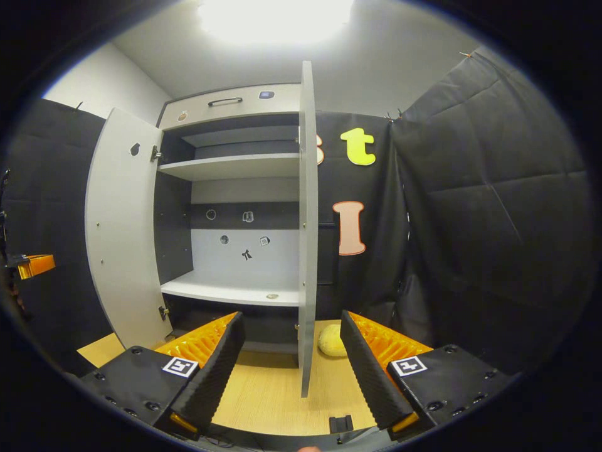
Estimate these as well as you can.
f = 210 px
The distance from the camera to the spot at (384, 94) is 90.8 centimeters.
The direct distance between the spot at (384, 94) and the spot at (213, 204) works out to 120.9 centimeters.
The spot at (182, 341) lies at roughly 8.5 centimeters from the camera.
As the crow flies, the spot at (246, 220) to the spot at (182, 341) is 68.2 centimeters.
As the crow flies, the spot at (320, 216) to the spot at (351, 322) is 87.9 centimeters.
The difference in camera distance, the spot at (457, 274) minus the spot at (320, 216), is -43.7 centimeters.
